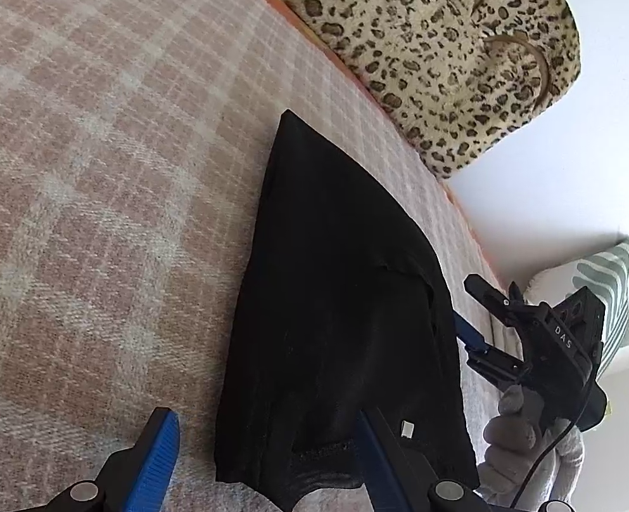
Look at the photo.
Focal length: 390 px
farther from viewpoint the surface at x=106, y=364 vs the surface at x=152, y=249: the surface at x=152, y=249
farther from viewpoint the surface at x=412, y=33 vs the surface at x=165, y=285: the surface at x=412, y=33
farther from viewpoint the surface at x=321, y=28 vs the surface at x=180, y=487: the surface at x=321, y=28
sensor-to-surface at x=340, y=44 distance: 40.1 centimetres
Euclidean the surface at x=340, y=44–the surface at x=321, y=28: 2.8 centimetres
